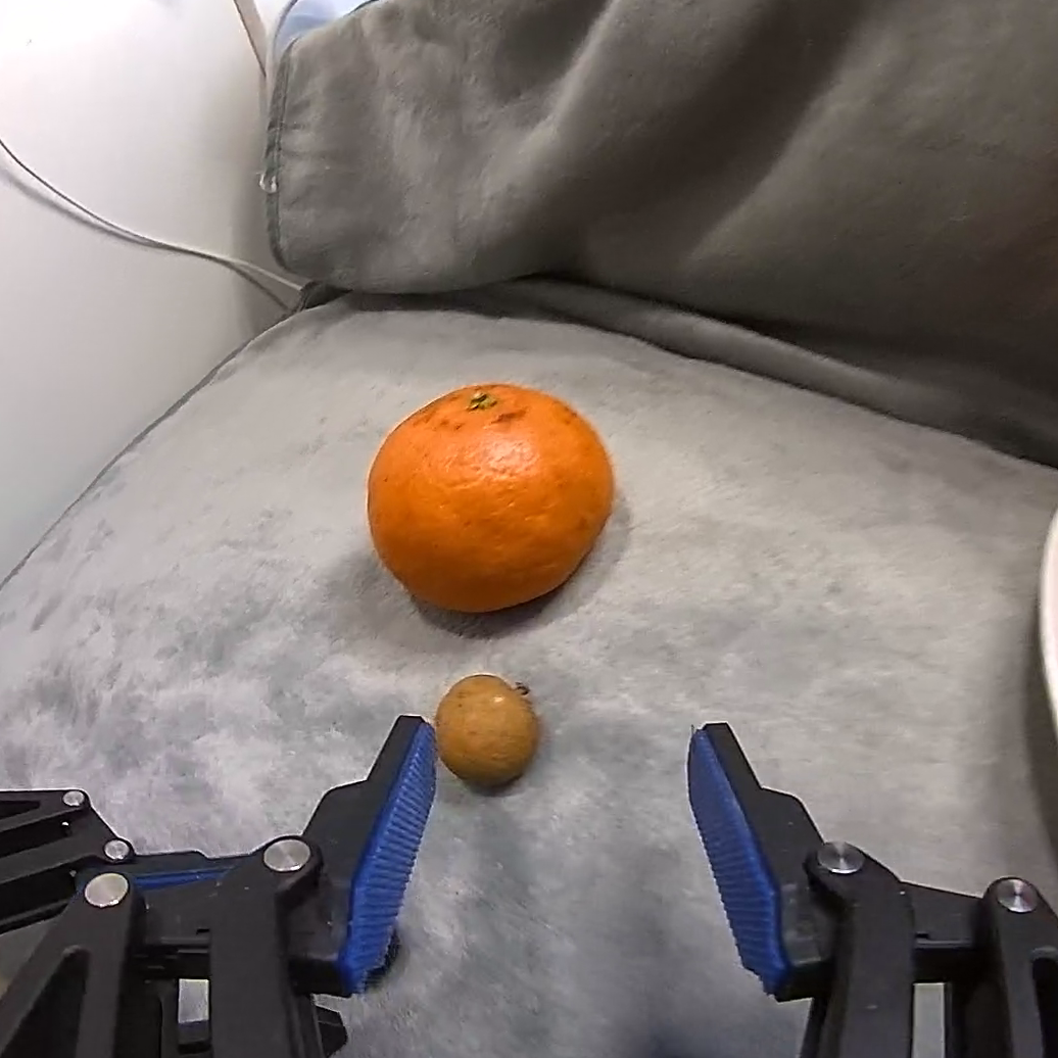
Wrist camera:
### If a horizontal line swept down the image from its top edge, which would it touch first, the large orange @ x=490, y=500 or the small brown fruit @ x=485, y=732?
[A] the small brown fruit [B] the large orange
B

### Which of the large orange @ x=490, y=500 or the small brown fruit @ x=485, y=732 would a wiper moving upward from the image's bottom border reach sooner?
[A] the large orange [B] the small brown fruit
B

